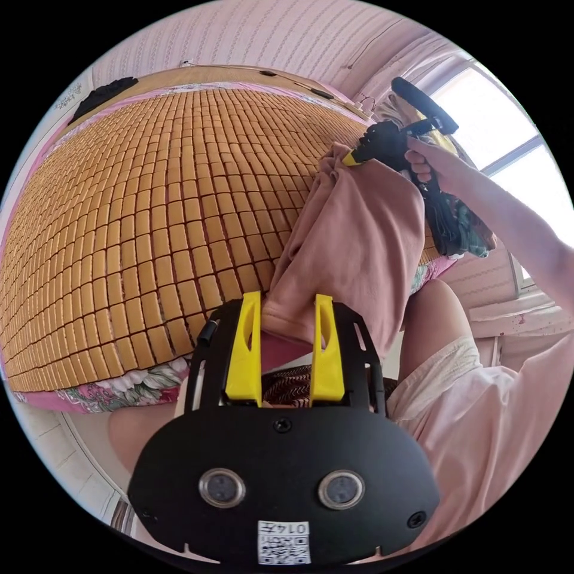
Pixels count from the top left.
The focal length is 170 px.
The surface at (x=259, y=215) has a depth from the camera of 24.7cm.
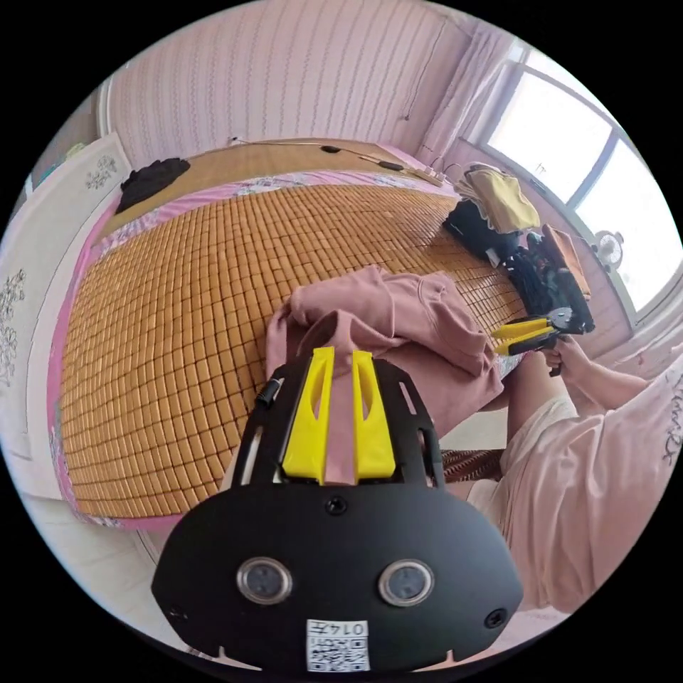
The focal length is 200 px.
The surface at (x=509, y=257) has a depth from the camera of 65.1cm.
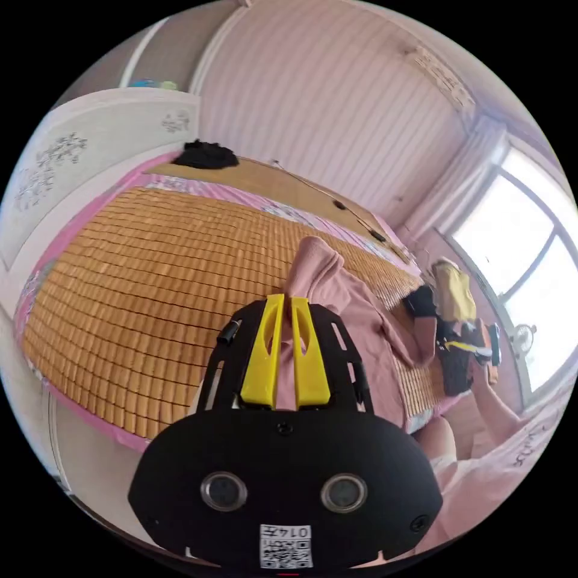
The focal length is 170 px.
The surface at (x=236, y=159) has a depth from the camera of 113.3cm.
